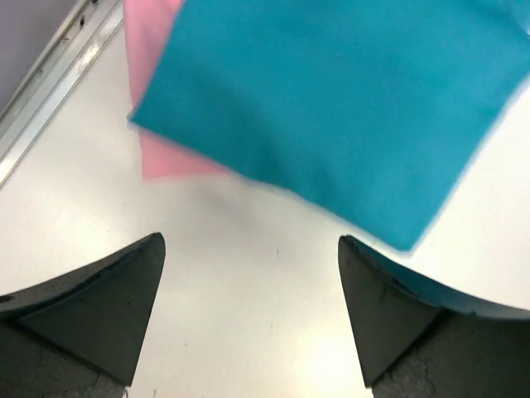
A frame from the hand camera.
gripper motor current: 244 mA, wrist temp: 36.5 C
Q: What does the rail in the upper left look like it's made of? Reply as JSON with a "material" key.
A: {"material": "metal"}
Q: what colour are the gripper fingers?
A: Dark grey to black
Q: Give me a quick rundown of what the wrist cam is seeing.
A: Two dark gripper fingers come in from the bottom corners over a pale, slightly shiny surface. A teal piece that looks like cloth lies at the top, partly over a pink one, and both are a bit blurry. A silvery rail runs diagonally across the upper left corner, next to a grey area.
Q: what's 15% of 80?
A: 12
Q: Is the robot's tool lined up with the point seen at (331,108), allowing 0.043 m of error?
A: no
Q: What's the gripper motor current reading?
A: 244 mA
